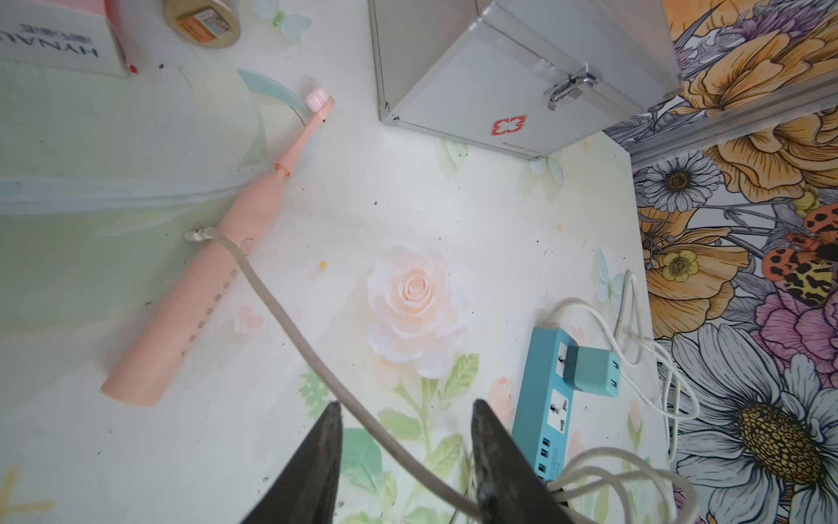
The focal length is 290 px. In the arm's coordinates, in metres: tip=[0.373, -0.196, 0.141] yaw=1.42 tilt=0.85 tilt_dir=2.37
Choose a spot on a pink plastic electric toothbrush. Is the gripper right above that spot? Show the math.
Pink plastic electric toothbrush: pixel (138, 383)
Going straight down, the gripper lands at: (304, 362)
Error right in the picture ≈ -0.085 m
Error up in the picture ≈ -0.001 m
Picture right, in the arm's axes = (cos(yaw), sin(yaw)) = (cos(1.42), sin(1.42)) = (0.150, 0.989)
Picture up, in the arm's axes = (-sin(yaw), cos(yaw)) = (-0.989, 0.150)
Move = error right × picture right + error up × picture up = -0.085 × (0.150, 0.989) + (-0.001) × (-0.989, 0.150) = (-0.012, -0.084) m
Goal = tip + move = (0.373, -0.196) + (-0.012, -0.084) = (0.361, -0.280) m
Distance to move = √((-0.012)² + (-0.084)²) = 0.085 m
Lined up (within 0.02 m)? 0.085 ≥ 0.02, so no
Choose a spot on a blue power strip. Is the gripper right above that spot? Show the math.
Blue power strip: pixel (545, 401)
Going straight down, the gripper lands at: (304, 362)
Error right in the picture ≈ 0.243 m
Error up in the picture ≈ -0.053 m
Picture right, in the arm's axes = (cos(yaw), sin(yaw)) = (cos(1.42), sin(1.42)) = (0.150, 0.989)
Picture up, in the arm's axes = (-sin(yaw), cos(yaw)) = (-0.989, 0.150)
Move = error right × picture right + error up × picture up = 0.243 × (0.150, 0.989) + (-0.053) × (-0.989, 0.150) = (0.089, 0.232) m
Goal = tip + move = (0.373, -0.196) + (0.089, 0.232) = (0.462, 0.036) m
Distance to move = √(0.089² + 0.232²) = 0.248 m
Lined up (within 0.02 m)? 0.248 ≥ 0.02, so no
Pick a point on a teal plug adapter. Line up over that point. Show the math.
Teal plug adapter: pixel (592, 366)
Going straight down, the gripper lands at: (304, 362)
Error right in the picture ≈ 0.286 m
Error up in the picture ≈ -0.021 m
Picture right, in the arm's axes = (cos(yaw), sin(yaw)) = (cos(1.42), sin(1.42)) = (0.150, 0.989)
Picture up, in the arm's axes = (-sin(yaw), cos(yaw)) = (-0.989, 0.150)
Move = error right × picture right + error up × picture up = 0.286 × (0.150, 0.989) + (-0.021) × (-0.989, 0.150) = (0.064, 0.280) m
Goal = tip + move = (0.373, -0.196) + (0.064, 0.280) = (0.437, 0.084) m
Distance to move = √(0.064² + 0.280²) = 0.287 m
Already lined up (within 0.02 m)? 0.287 ≥ 0.02, so no
